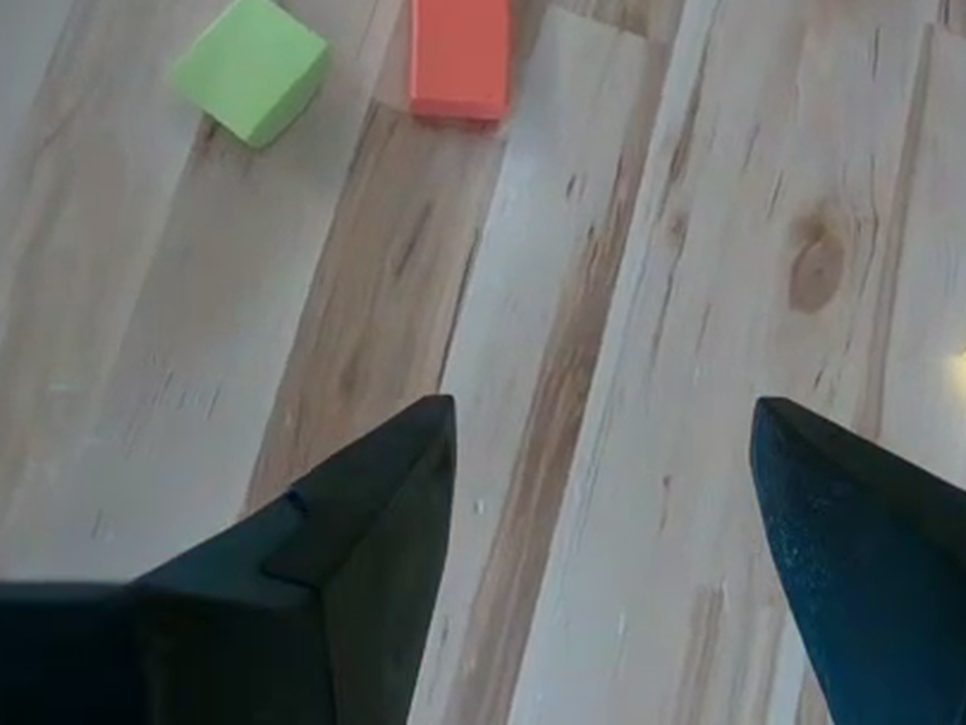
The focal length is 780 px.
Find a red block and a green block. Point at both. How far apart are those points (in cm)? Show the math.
Red block: at (457, 65), depth ~ 23.0 cm
Green block: at (249, 70), depth ~ 21.5 cm
Difference in the image plane ~ 5.7 cm
Depth difference = 23.0 - 21.5 = 1.5 cm
Straight-line distance = sqrt(difference in the image plane**2 + depth difference**2) = sqrt(5.7**2 + 1.5**2) = 5.9 cm
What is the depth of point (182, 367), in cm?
21.8
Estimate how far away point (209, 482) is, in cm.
21.5
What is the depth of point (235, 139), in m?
0.228
